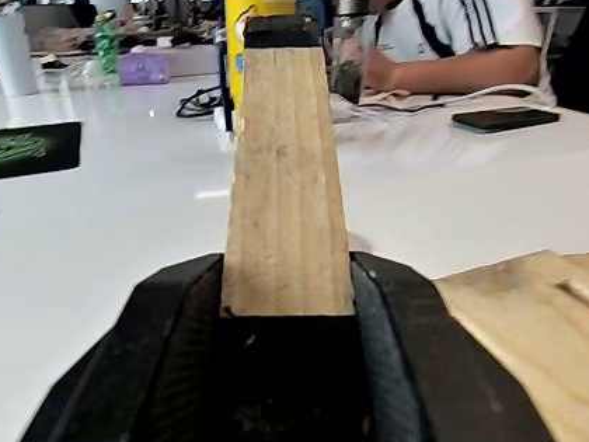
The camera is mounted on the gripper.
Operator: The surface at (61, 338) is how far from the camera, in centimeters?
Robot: about 24.9 cm
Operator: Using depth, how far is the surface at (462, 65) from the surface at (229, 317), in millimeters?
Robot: about 968 mm
